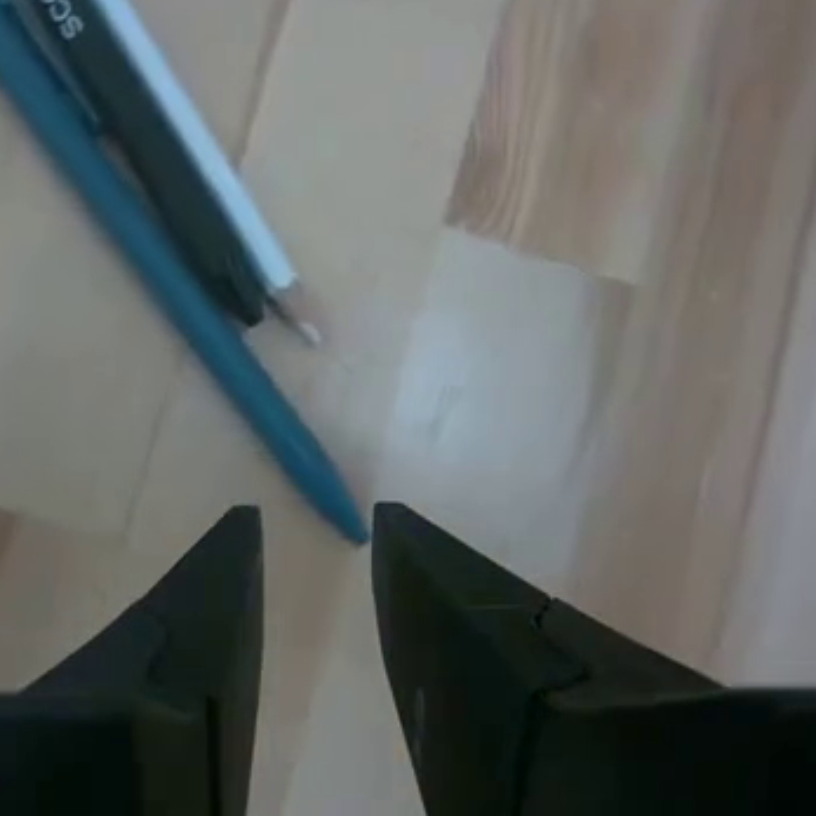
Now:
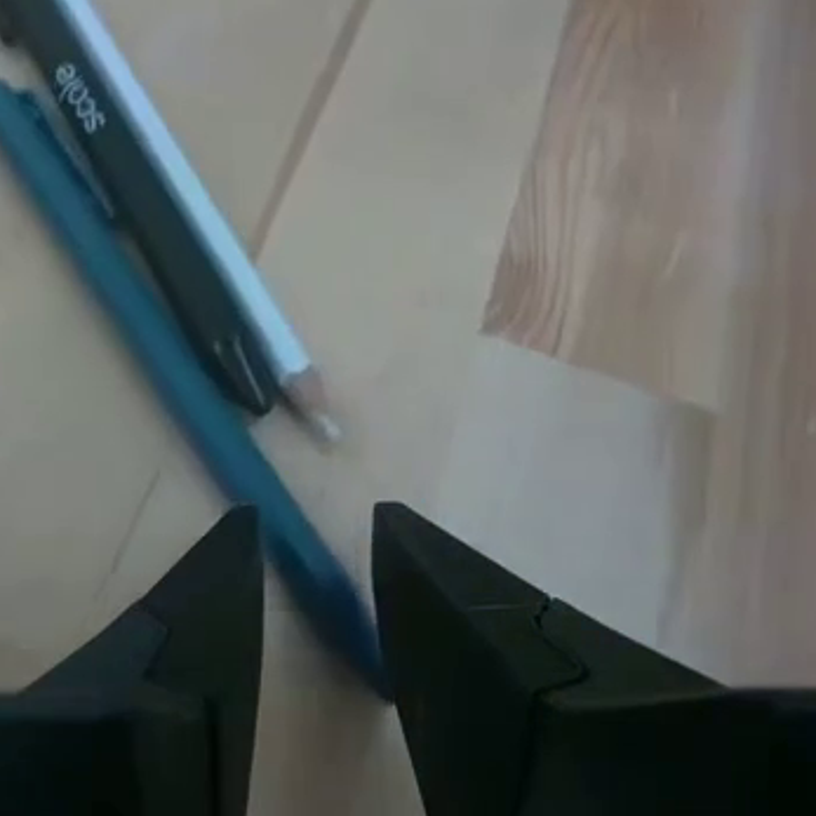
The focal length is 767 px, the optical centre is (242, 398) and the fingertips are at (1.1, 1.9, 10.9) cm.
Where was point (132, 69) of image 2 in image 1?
out of view
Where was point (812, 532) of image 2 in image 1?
[697, 385]
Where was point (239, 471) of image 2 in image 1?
[237, 374]
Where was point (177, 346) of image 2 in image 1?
[172, 259]
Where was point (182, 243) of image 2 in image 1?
[170, 160]
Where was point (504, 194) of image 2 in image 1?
[469, 76]
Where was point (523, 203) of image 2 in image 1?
[488, 87]
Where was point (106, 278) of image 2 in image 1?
[97, 191]
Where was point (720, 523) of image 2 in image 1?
[626, 383]
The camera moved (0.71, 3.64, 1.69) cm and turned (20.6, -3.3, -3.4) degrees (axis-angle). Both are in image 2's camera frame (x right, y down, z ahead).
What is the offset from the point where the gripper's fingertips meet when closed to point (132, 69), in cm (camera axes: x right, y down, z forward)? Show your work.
Same point in image 1: out of view, so can't triangulate
Estimated depth ≈ 16.5 cm
Right of the camera = (x - centre x) · depth / focal length = (132 - 242) · 16.5 / 767 = -2.4 cm
Down from the camera = (y - centre y) · depth / focal length = (69 - 398) · 16.5 / 767 = -7.1 cm
From the fingertips = (right, down, depth) - fingertips = (-2.4, -7.1, 16.5) - (1.1, 1.9, 10.9) = (-3.5, -9.0, 5.6) cm
Would closing now pinch that exact spot? no
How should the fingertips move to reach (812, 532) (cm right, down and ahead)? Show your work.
Same point in image 1: (697, 385)
Lens distortion: small
With the camera's turn undone = (697, 385) rotated by (-20.6, 3.3, 3.4) degrees = (785, 709)
Disparity in y = 709 - 532 = 177 px
Pixels from centre = 709 - 398 = 311 px
Depth = (focal length · move down - pixels from centre · move ahead) / disparity = (767 · 3.64 - 311 · 1.69) / 177 = (2791.88 - 525.59) / 177 = 2266.29 / 177 = 12.8 cm
Right of the camera = (x - centre x) · depth / focal length = (812 - 242) · 12.8 / 767 = 9.5 cm
Down from the camera = (y - centre y) · depth / focal length = (532 - 398) · 12.8 / 767 = 2.2 cm
From the fingertips = (right, down, depth) - fingertips = (9.5, 2.2, 12.8) - (1.1, 1.9, 10.9) = (8.4, 0.3, 1.9) cm
Would closing now pinch that exact spot? no
